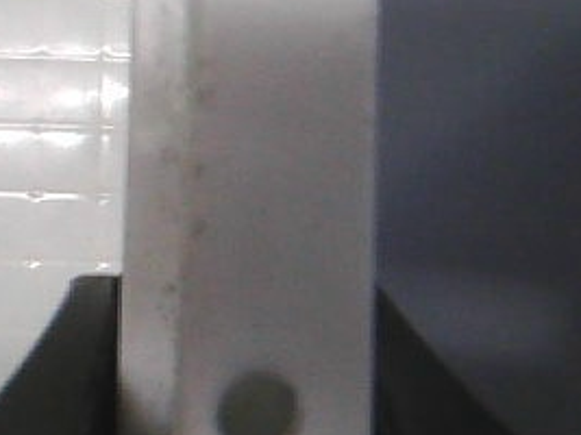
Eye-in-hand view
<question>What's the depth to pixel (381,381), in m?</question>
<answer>Roughly 0.089 meters from the viewpoint.</answer>
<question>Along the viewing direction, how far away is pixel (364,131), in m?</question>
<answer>Maybe 0.080 meters.</answer>
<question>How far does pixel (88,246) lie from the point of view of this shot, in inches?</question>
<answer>It's about 11.3 inches away.</answer>
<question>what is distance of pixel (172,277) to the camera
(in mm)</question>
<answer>Pixel (172,277) sits about 77 millimeters away.</answer>
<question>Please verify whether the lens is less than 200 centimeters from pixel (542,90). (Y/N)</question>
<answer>Y</answer>
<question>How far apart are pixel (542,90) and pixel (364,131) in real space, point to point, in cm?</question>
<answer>approx 99.8 centimeters</answer>
